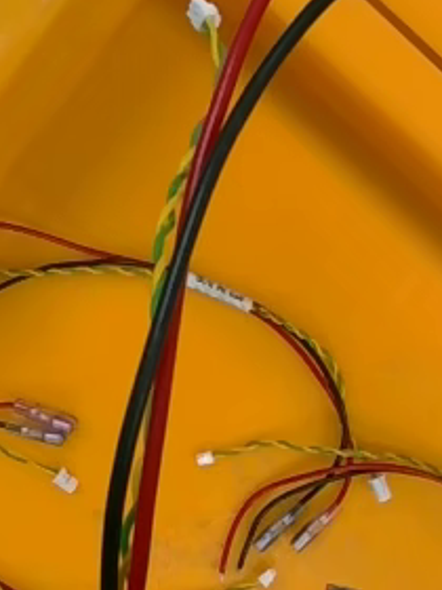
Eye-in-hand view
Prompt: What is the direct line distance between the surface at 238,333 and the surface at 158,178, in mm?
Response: roughly 58mm

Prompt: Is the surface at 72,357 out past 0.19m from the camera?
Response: yes

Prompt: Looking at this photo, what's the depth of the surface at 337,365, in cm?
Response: roughly 28cm

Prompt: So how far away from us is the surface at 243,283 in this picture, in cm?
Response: roughly 28cm

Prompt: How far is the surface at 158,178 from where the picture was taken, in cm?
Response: roughly 27cm

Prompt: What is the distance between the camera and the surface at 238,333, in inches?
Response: roughly 11in

